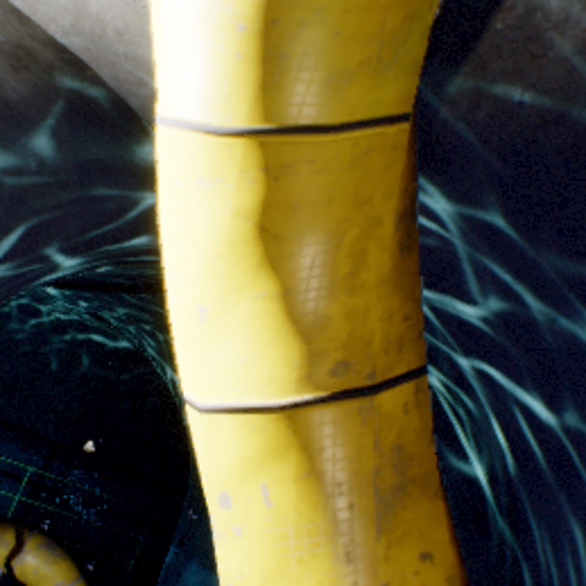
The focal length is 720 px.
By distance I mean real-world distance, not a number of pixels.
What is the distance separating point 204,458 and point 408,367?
358 mm

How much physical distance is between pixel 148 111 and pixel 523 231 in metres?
1.49

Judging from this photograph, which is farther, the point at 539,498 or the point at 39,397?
the point at 39,397

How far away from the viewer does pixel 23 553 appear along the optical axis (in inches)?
209

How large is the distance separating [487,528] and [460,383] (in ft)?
3.61

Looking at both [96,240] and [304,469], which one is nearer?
[304,469]

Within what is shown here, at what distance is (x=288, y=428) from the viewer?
108 centimetres

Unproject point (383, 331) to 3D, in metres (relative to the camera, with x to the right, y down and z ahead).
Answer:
(0.13, 0.06, 1.12)

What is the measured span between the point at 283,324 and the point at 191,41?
42 centimetres

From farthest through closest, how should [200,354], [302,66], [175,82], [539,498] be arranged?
[539,498] → [200,354] → [175,82] → [302,66]

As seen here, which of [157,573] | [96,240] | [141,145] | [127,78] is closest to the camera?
[127,78]

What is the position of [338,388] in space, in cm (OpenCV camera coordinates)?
(6, 14, 109)

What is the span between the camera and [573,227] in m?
2.29

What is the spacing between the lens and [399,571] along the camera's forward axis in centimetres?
110

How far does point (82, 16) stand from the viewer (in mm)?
2384

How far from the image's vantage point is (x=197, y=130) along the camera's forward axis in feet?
3.41

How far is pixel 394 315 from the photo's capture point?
3.77 ft

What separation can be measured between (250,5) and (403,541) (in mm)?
794

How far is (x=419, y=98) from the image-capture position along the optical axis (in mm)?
2329

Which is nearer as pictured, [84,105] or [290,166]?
[290,166]

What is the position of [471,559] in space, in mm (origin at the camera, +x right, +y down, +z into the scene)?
(1189, 1831, 5045)

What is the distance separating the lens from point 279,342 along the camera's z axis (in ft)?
3.51

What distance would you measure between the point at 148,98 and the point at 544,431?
7.81 feet
